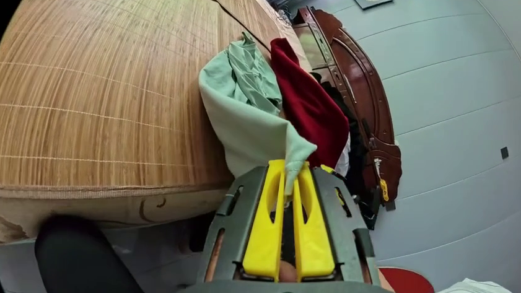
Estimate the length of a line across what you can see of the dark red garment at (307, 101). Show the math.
Real span ≈ 21.8 cm
Endpoints: (285, 113), (325, 92)
Span in pixels = √((325 - 285)² + (113 - 92)²) = 45 px
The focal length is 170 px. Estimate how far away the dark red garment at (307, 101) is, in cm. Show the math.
Depth = focal length × real span / span in pixels = 170 × 21.8 / 45 = 82.4 cm
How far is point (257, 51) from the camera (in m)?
0.729
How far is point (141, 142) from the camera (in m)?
0.228
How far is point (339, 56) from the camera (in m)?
1.715
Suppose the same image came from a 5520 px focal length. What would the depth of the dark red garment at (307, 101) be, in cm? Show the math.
Depth = focal length × real span / span in pixels = 5520 × 21.8 / 45 = 2674.1 cm
